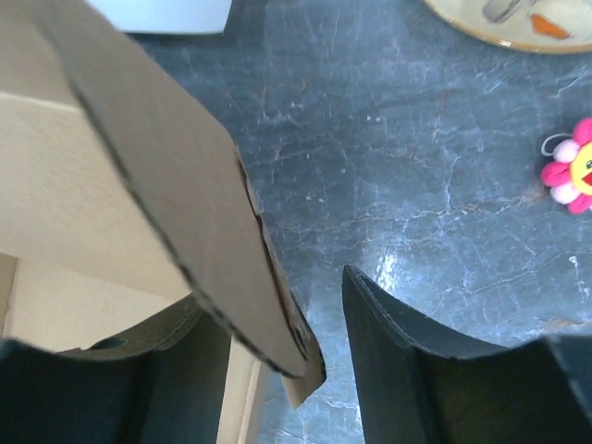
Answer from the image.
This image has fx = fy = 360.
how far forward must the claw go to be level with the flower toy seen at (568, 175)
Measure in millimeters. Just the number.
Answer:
103
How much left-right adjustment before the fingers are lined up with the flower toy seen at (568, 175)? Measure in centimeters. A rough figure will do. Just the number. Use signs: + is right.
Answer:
19
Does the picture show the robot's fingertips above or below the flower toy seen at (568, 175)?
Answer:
below
